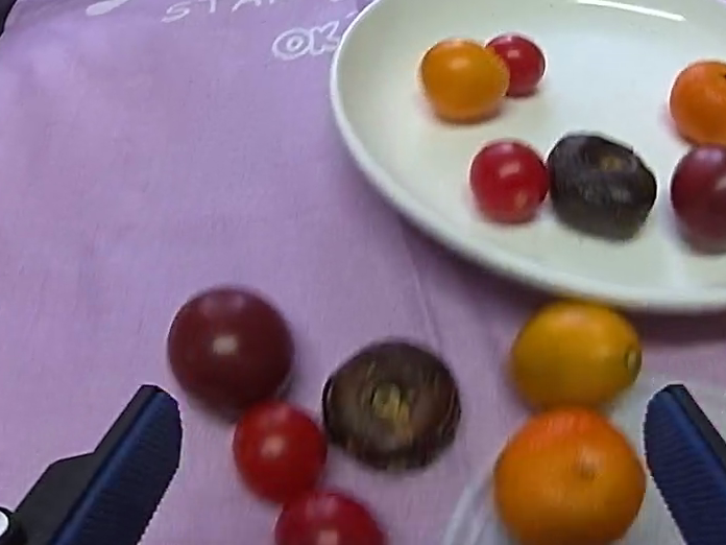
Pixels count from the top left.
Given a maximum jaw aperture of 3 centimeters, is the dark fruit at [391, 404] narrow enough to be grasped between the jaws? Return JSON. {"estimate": false}
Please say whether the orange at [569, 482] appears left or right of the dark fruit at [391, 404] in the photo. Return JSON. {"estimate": "right"}
